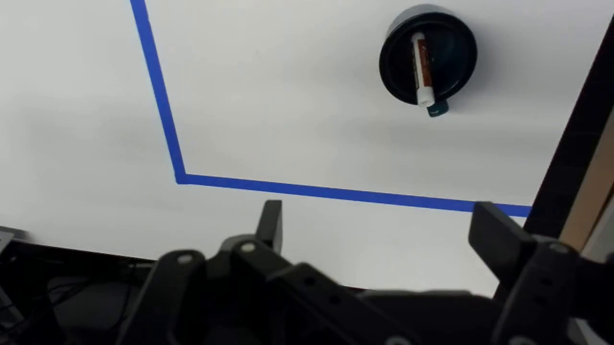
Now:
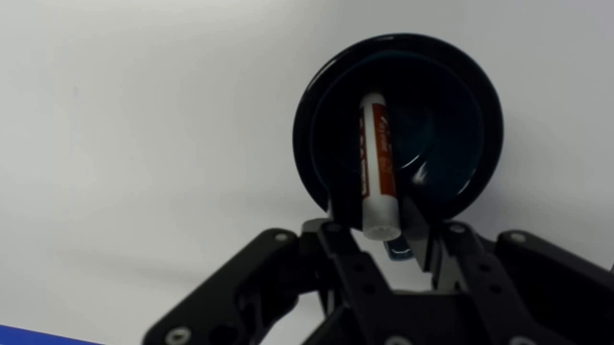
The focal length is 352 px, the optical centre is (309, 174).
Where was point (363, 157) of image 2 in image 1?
[415, 69]
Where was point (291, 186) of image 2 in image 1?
[377, 86]
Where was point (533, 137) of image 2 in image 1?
[520, 36]
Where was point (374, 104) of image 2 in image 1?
[418, 40]
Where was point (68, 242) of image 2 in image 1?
[261, 133]
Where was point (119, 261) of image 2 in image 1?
[288, 139]
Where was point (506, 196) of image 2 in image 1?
[505, 74]
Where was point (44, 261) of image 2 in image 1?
[250, 144]
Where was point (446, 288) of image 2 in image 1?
on the gripper
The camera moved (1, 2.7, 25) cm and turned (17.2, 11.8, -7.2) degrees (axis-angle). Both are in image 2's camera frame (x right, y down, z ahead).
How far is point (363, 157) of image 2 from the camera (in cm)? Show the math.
Same point in image 1: (415, 69)
Lens distortion: small
With the camera's turn undone = (415, 69) rotated by (-17.2, -11.8, 7.2) degrees = (342, 188)
Shift in y = 188 − 157 = 31 px
Pixels from centre = 188 − 174 = 14 px
Depth = (focal length × move down − pixels from centre × move ahead) / shift = (352 × 2.7 − 14 × 25) / 31 = (950.4 − 350) / 31 = 600.4 / 31 = 19.4 cm
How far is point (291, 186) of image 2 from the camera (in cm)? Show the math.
Same point in image 1: (377, 86)
Lens distortion: small
With the camera's turn undone = (377, 86) rotated by (-17.2, -11.8, 7.2) degrees = (306, 198)
Shift in x = 306 − 291 = 15 px
Pixels from centre = 306 − 309 = -3 px
Depth = (focal length × move right − pixels from centre × move ahead) / shift = (352 × 1 − (-3) × 25) / 15 = (352 − (-75)) / 15 = 427 / 15 = 28.5 cm
